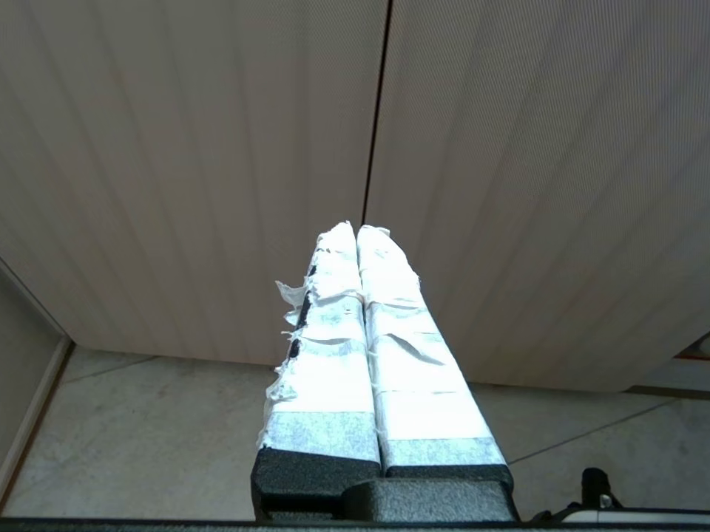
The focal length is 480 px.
How far off is the spot at (336, 35) from the spot at (136, 465) (cm)? Answer: about 66 cm
Between the spot at (559, 174) and the spot at (336, 35), which is further from where the shot was taken? Answer: the spot at (559, 174)
between the spot at (485, 46) and the spot at (273, 339) which is further from camera Answer: the spot at (273, 339)
i need the depth for the spot at (174, 487)
In cm, please. Answer: about 68 cm
The spot at (173, 405) is how far from the camera (cm)? Answer: about 75 cm
At what distance from the camera does the spot at (136, 465) appear (cm)? Answer: about 69 cm
how far is it the spot at (273, 339) to the spot at (559, 174)
In cm, please. Answer: about 43 cm
